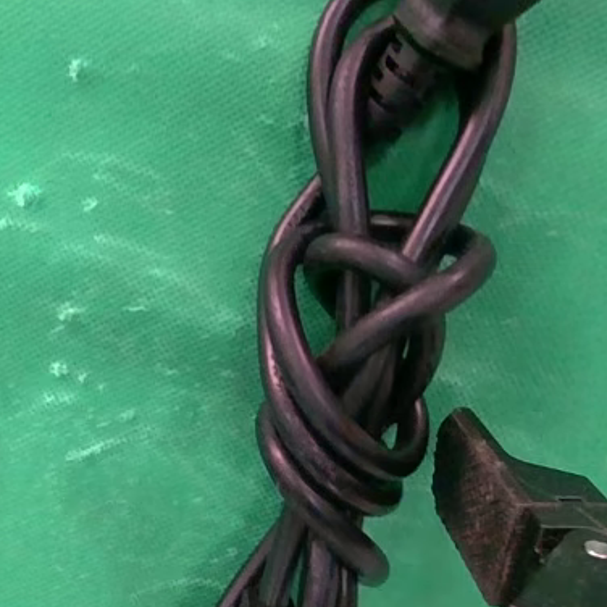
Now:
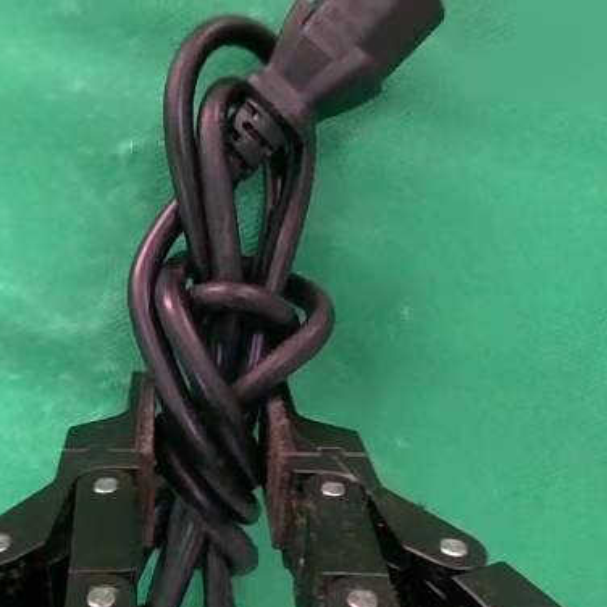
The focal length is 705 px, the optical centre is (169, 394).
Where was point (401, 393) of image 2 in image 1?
out of view
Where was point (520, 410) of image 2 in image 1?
out of view
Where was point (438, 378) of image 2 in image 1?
out of view
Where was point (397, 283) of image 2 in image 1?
out of view
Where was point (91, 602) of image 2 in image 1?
on the gripper
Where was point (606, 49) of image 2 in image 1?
out of view
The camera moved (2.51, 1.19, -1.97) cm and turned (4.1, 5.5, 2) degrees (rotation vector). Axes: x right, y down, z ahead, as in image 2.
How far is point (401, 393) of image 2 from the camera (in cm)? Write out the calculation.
In image 1: out of view, so can't triangulate
Depth by eye: about 19.0 cm
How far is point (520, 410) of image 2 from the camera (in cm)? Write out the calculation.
In image 1: out of view, so can't triangulate
Depth by eye: about 19.2 cm
